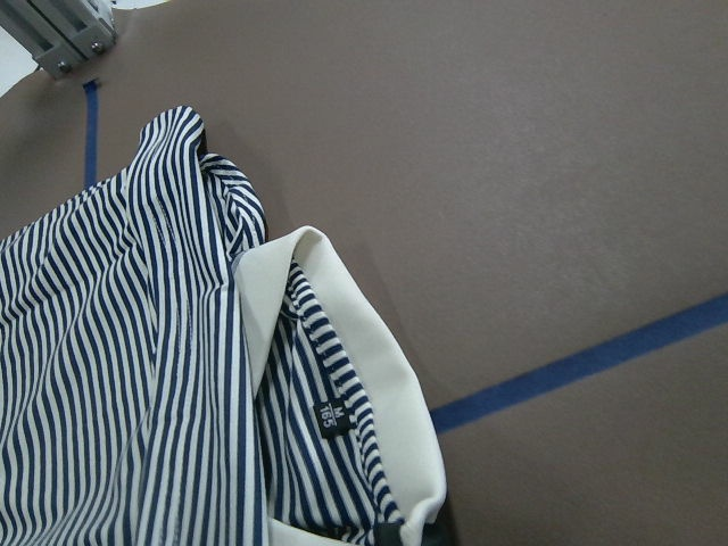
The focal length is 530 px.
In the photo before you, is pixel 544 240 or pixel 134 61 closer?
pixel 544 240

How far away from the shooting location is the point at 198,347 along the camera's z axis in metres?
0.241

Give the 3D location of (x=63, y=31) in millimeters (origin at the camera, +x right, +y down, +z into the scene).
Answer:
(-234, -186, 405)

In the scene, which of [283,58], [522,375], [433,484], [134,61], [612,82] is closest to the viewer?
[433,484]

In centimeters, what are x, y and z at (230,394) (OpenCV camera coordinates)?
(-5.6, 5.1, 21.8)

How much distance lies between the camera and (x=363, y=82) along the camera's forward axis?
1.028 feet

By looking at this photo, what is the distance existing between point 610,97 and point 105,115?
0.344 m

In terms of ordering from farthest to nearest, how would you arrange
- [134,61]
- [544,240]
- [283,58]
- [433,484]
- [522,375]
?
[134,61], [283,58], [544,240], [522,375], [433,484]

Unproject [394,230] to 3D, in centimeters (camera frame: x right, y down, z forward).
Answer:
(1.4, -2.0, 25.7)

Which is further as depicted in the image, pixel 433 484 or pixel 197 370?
pixel 197 370

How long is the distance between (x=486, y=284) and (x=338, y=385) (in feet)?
0.250

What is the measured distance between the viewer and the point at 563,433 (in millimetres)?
190

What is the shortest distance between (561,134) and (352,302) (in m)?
0.128

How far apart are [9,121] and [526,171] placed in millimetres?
428

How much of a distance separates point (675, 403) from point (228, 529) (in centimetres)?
16.6

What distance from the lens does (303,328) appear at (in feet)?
0.744

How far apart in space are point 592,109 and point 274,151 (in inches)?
6.82

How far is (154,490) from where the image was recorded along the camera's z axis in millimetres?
218

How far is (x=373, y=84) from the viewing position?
309 millimetres

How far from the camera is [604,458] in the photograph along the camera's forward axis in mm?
182

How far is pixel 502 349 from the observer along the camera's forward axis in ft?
0.694

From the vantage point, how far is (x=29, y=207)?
0.372 m

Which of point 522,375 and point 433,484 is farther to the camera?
point 522,375
